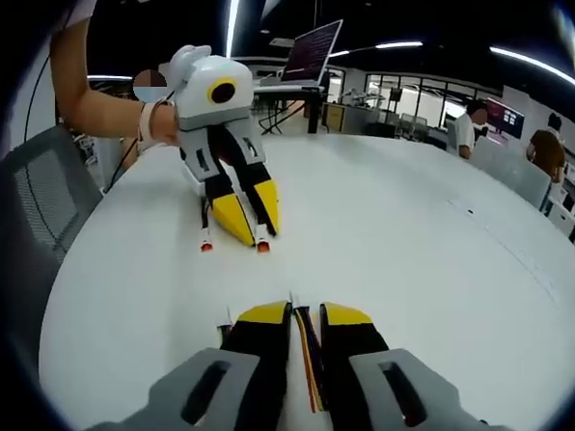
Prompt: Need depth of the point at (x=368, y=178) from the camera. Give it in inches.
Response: 12.5 in

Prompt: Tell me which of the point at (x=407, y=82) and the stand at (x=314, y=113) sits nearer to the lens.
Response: The stand at (x=314, y=113)

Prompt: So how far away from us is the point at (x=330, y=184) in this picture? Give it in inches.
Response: 11.3 in

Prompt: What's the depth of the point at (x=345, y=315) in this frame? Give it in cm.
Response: 9.1 cm

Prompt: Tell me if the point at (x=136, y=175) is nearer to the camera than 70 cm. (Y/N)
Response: Y

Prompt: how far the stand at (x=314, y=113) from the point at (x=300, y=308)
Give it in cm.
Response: 73.5 cm

